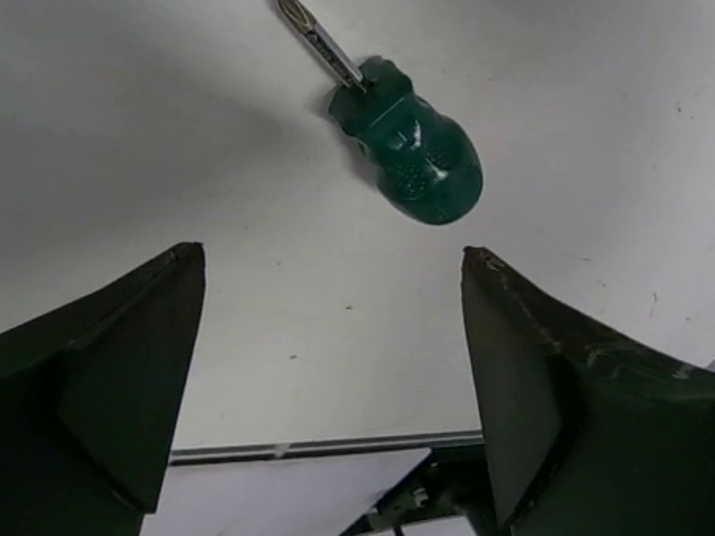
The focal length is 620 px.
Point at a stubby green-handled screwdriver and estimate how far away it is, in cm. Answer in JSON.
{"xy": [422, 154], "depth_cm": 19.4}
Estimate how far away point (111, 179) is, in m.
0.182
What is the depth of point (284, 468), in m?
0.342
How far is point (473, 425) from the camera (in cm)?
43.1
